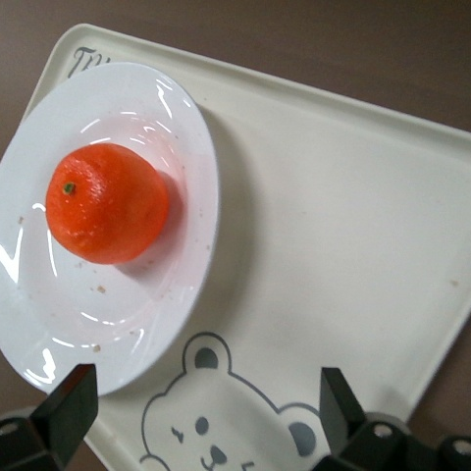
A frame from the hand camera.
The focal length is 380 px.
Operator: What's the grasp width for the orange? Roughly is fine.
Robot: ~0.07 metres.
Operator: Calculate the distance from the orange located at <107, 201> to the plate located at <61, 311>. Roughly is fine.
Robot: ~0.12 metres.
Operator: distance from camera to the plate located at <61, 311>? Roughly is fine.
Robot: ~0.28 metres.
